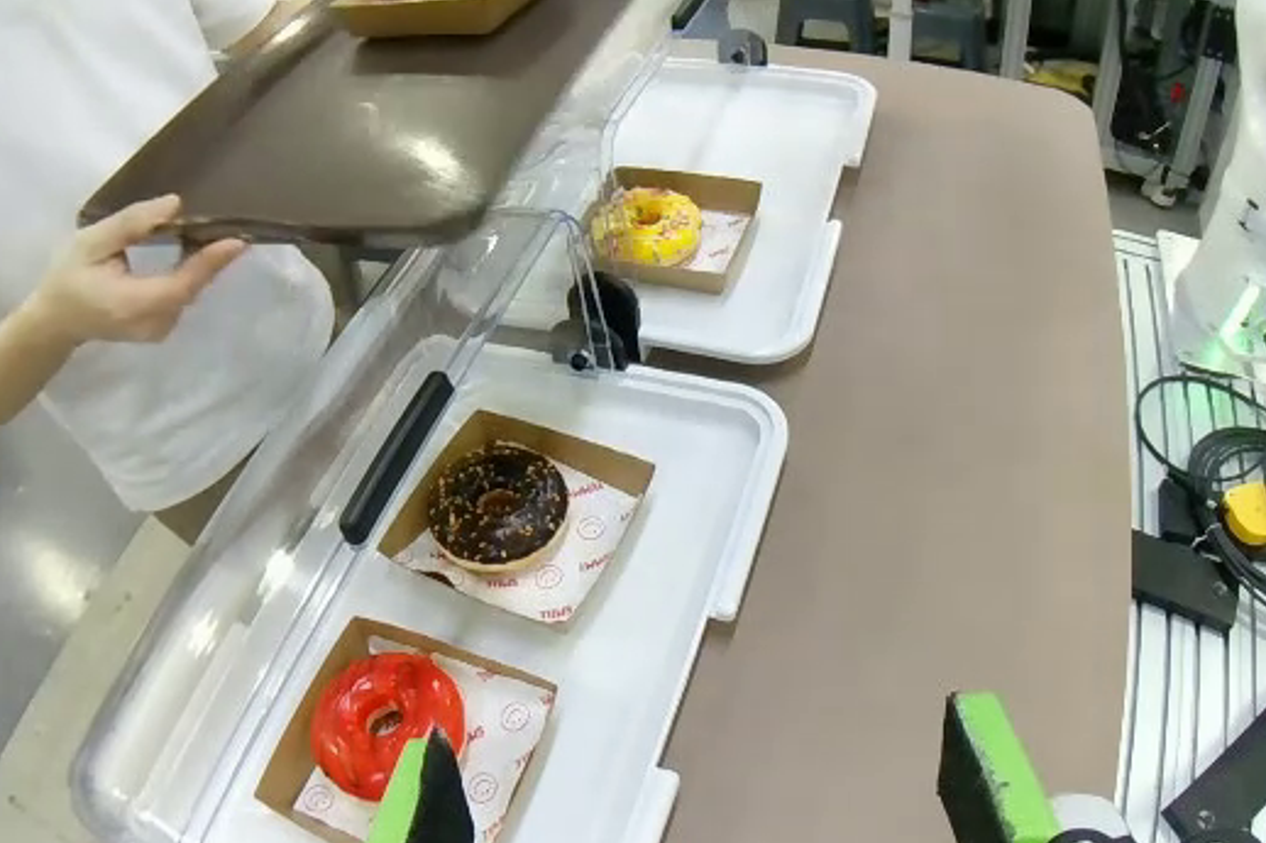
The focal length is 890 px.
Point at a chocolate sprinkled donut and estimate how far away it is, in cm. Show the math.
Position in the image: (502, 499)
Edge pixels: (428, 507), (568, 507)
Size in the image = 568 - 428 = 140 px
True size ≈ 9.1 cm
Distance = focal length · true size / size in the image = 890 · 9.1 / 140 = 57.9 cm
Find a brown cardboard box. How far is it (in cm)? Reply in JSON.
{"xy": [289, 768], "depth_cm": 47.7}
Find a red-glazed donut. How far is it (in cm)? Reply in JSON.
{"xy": [392, 697], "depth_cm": 48.6}
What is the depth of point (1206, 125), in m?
1.867
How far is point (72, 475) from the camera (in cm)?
190.3
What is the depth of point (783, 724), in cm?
49.3
